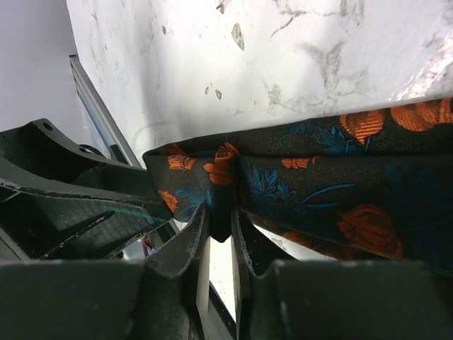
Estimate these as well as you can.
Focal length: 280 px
Distance of the fabric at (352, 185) from the gripper fingertips? Give it in mm. Return JSON.
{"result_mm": 77}

